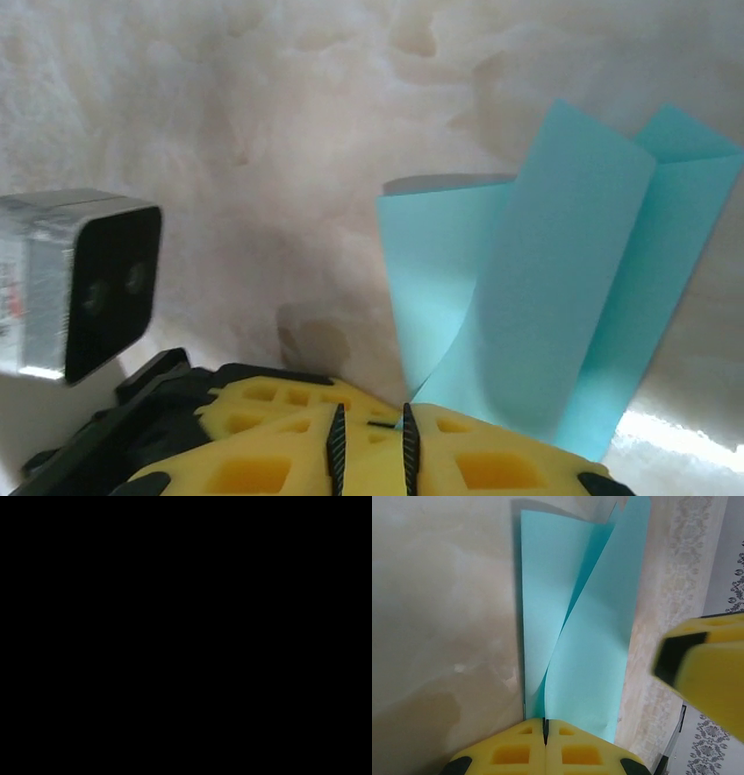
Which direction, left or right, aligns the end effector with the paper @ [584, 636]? Compared with the jaws, the paper @ [584, 636] is off to the right.
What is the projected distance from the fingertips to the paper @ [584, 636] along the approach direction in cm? Only counting the approach direction, the paper @ [584, 636] is forward of the fingertip plane by 2.2 cm.
